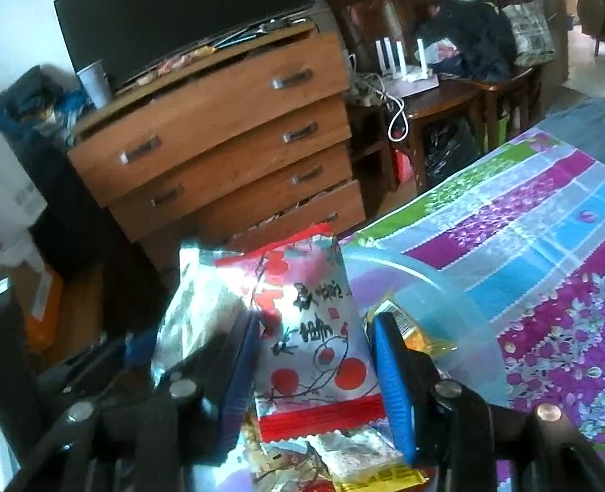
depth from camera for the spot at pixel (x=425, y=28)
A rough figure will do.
1281 millimetres.

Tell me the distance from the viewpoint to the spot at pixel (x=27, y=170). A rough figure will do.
748 millimetres.

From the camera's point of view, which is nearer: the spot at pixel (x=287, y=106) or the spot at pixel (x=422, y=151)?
The spot at pixel (x=287, y=106).

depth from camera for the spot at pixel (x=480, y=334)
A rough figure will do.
300 millimetres.

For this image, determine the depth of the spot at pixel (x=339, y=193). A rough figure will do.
1262 millimetres.

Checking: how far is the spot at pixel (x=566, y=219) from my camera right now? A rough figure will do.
494 millimetres.

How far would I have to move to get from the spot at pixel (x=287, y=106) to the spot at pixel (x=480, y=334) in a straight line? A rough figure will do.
794 millimetres.

